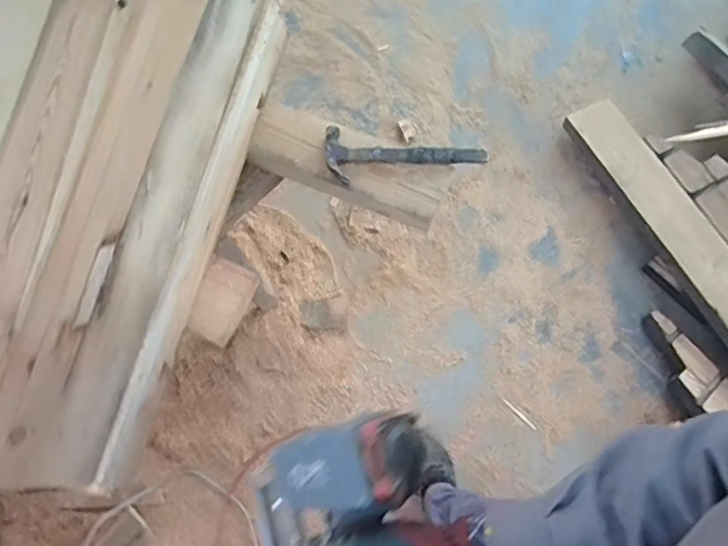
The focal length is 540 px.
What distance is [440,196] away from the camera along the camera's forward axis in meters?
1.05

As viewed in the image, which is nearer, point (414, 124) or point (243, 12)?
point (243, 12)

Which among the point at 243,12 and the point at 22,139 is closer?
the point at 22,139

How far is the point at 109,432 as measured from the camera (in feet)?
2.66

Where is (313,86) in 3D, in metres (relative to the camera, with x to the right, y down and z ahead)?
(-0.170, -0.624, 1.814)

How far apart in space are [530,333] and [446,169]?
0.66 metres

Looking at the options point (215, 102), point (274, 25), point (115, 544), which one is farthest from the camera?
point (115, 544)

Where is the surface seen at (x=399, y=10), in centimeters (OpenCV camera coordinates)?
(12.1, -89.5, 185.1)

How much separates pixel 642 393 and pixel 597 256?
40.9 centimetres

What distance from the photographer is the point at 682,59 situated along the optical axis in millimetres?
1784

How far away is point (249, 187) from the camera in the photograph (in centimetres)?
112.8

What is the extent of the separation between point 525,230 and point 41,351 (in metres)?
1.34

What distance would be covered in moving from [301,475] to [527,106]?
63.36 inches

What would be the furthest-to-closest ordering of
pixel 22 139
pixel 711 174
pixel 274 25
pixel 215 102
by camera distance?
1. pixel 711 174
2. pixel 274 25
3. pixel 215 102
4. pixel 22 139

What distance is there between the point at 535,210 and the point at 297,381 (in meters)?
0.87

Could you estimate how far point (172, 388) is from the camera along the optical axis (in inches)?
55.93

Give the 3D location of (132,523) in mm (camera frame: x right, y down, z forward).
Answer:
(-557, 602, 1307)

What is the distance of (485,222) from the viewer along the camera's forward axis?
1650 mm

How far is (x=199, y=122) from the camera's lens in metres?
0.90

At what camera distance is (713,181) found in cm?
156.6

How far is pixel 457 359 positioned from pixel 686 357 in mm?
602

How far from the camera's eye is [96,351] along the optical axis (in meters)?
0.75

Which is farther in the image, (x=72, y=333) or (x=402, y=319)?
(x=402, y=319)
